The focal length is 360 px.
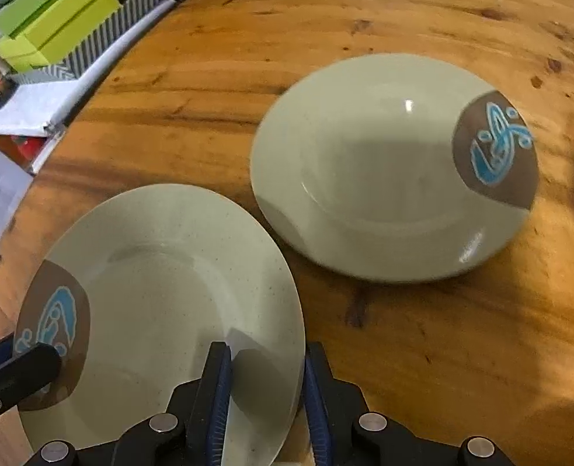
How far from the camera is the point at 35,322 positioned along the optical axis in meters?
0.145

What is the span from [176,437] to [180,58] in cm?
33.3

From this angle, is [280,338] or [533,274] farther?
[533,274]

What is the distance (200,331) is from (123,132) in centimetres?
21.9

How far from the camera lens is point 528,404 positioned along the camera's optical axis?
0.114 m

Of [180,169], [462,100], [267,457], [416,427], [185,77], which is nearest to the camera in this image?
[267,457]

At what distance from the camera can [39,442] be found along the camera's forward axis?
4.50 inches

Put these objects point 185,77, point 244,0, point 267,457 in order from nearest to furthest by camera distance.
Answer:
point 267,457
point 185,77
point 244,0

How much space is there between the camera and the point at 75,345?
14.3cm

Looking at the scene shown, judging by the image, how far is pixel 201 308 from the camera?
0.446ft

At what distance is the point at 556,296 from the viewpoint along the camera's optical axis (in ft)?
0.425

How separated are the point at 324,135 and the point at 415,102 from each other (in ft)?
0.188

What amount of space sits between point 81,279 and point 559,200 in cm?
24.8

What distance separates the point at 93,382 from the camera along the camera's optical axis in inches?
5.26

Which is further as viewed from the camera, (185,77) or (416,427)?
(185,77)

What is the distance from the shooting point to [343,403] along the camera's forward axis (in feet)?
0.278

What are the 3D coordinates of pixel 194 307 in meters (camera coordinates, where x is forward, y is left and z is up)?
(0.137, 0.037, -0.029)

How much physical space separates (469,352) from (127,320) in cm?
14.9

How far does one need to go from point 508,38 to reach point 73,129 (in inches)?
16.23

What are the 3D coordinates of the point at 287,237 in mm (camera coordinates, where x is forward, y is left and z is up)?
(161, 0, -2)

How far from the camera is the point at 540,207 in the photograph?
15.1 cm

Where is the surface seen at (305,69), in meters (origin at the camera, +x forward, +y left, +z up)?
(0.244, -0.015, 0.120)
